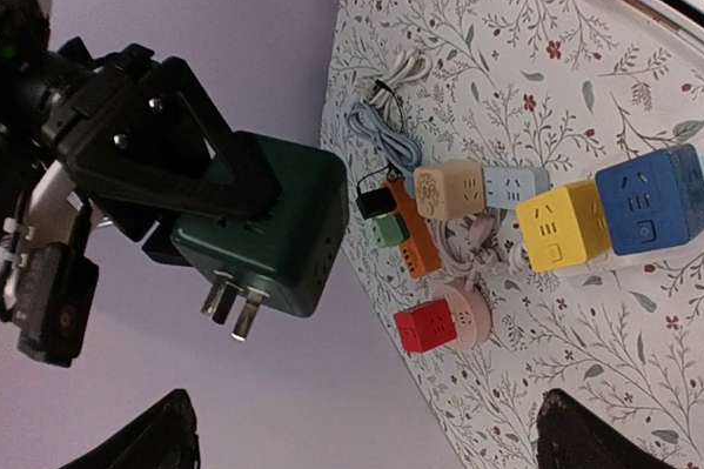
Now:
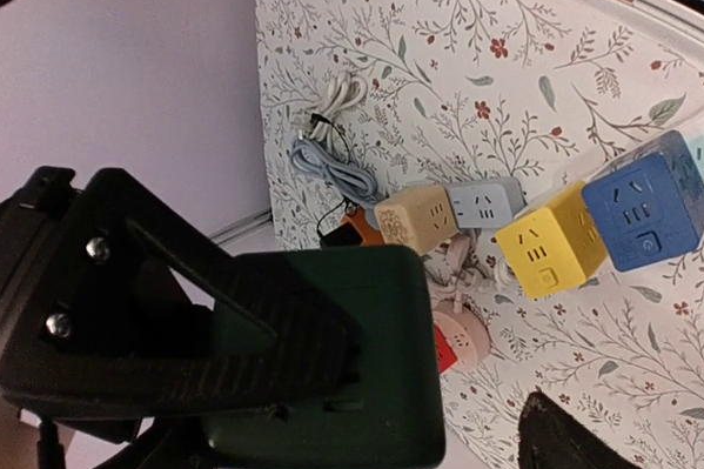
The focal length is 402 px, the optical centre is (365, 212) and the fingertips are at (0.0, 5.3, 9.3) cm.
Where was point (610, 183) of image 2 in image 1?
[620, 171]
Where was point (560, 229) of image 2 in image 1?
[572, 209]
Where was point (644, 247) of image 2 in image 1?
[641, 233]
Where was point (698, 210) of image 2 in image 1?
[697, 216]
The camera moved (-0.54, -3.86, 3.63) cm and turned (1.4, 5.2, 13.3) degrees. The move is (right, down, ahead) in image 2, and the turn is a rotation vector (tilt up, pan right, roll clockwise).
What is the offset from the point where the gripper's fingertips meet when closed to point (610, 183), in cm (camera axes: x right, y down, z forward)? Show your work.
Same point in image 1: (620, 171)
Lens distortion: too large to triangulate
Estimated depth: about 19.6 cm
Right of the camera: about 13.7 cm
Down from the camera: about -1.6 cm
Offset = (right, down, depth) - fingertips = (13.7, -1.6, 19.6) - (0.0, 5.3, 9.3) = (13.7, -6.9, 10.3) cm
Between the fingers? no
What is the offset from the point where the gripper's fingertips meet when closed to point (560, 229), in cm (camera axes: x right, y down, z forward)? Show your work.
Same point in image 1: (572, 209)
Lens distortion: too large to triangulate
Estimated depth: about 23.9 cm
Right of the camera: about 12.6 cm
Down from the camera: about 1.1 cm
Offset = (right, down, depth) - fingertips = (12.6, 1.1, 23.9) - (0.0, 5.3, 9.3) = (12.6, -4.2, 14.6) cm
Between the fingers? no
